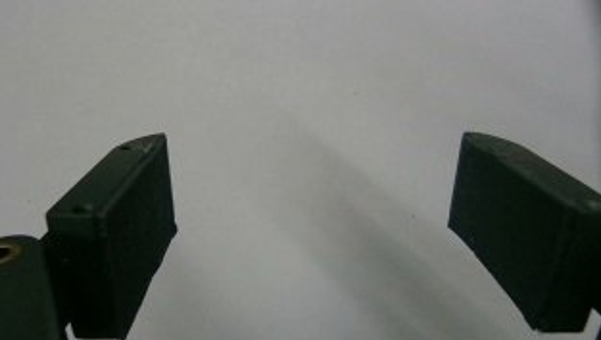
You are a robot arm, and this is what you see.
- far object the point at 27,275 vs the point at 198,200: the point at 198,200
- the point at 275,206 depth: 6.4 in
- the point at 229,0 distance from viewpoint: 8.5 in
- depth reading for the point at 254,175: 6.7 in
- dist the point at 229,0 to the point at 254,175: 4.1 in
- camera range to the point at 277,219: 6.3 in
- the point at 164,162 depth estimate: 3.8 in
